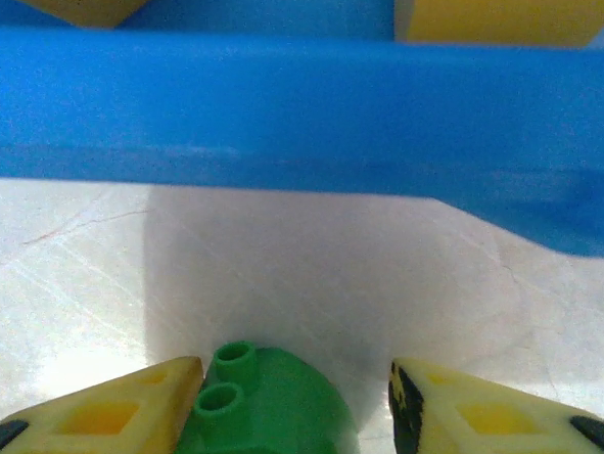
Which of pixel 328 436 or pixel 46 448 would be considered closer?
pixel 46 448

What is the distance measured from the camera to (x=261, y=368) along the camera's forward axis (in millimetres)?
88

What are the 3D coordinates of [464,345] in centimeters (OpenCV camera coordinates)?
(3.8, 2.8, 9.6)

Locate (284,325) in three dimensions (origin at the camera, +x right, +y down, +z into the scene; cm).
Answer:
(-0.4, 2.3, 9.5)

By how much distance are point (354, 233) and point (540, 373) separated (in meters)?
0.057

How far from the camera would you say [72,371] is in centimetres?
9.9

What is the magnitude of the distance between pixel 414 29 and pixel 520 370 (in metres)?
0.081

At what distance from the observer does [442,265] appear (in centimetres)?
9.1

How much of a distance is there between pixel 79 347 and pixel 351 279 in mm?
69

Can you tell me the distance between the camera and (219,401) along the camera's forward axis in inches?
3.07

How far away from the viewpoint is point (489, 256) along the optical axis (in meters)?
0.090

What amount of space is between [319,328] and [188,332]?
1.24 inches

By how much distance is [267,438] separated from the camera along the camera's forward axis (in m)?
0.068

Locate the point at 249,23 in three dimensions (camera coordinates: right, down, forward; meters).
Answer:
(-0.010, -0.040, 0.077)

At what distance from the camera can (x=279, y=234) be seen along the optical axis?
8.9cm

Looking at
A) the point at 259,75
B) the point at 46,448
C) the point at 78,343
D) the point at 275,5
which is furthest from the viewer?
the point at 78,343

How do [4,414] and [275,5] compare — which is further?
[4,414]

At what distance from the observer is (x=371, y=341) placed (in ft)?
0.313

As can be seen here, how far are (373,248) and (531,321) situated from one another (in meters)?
0.041

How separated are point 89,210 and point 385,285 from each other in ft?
0.227

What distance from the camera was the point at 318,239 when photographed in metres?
0.090

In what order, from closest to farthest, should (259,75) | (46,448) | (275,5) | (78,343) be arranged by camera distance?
(259,75)
(46,448)
(275,5)
(78,343)

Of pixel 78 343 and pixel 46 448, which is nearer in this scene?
pixel 46 448
